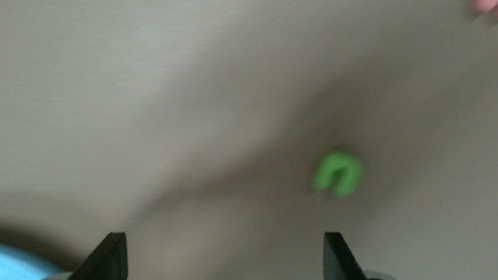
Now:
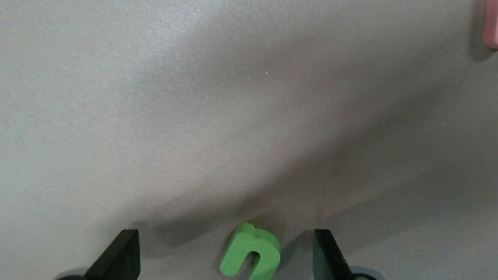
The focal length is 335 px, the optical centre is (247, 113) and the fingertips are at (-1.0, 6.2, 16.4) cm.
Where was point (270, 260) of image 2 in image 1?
[355, 171]
